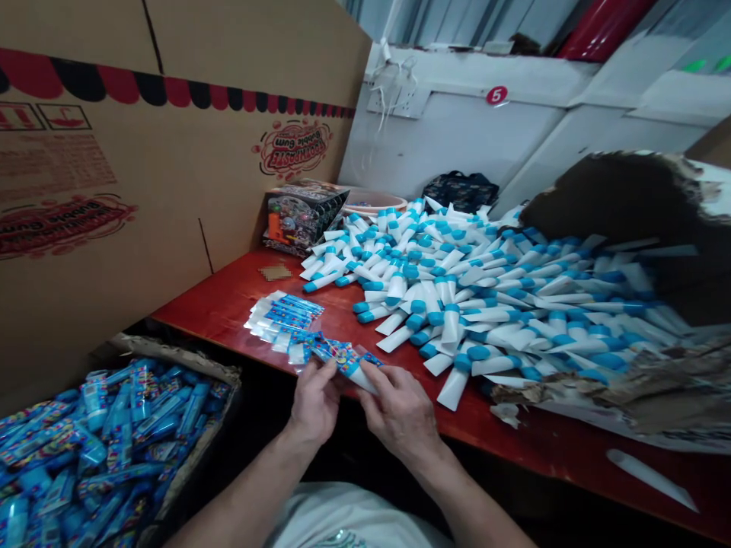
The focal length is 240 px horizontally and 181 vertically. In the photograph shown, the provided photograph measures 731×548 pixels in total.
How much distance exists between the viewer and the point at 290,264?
0.610 meters

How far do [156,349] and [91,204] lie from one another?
1.206 feet

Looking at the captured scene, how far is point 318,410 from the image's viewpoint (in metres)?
0.272

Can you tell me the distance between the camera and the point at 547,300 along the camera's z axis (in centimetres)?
59.4

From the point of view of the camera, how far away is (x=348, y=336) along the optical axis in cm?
47.5

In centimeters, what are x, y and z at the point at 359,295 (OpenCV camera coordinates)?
(-1.8, 6.7, 57.3)

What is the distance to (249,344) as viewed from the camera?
0.397 m

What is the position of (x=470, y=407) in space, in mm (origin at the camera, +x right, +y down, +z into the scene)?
(165, 287, 419)

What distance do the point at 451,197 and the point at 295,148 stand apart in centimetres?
52.9

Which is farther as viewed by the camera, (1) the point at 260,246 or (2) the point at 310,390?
(1) the point at 260,246

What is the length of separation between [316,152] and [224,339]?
709 mm

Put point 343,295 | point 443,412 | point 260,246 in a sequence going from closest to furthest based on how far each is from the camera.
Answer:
point 443,412 → point 343,295 → point 260,246

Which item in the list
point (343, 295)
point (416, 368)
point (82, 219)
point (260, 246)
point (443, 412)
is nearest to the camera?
point (82, 219)

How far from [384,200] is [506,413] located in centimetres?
89.0

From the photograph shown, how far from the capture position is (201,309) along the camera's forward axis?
0.436 metres

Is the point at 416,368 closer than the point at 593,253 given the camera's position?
Yes

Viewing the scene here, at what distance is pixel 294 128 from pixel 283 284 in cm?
47.8

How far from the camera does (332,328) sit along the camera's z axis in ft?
1.596

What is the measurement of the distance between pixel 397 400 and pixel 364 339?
206 millimetres

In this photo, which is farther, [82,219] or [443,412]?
[443,412]

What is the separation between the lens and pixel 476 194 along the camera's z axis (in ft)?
2.808

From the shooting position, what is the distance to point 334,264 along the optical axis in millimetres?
615

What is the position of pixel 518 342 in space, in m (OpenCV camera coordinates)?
(0.266, 0.162, 0.476)
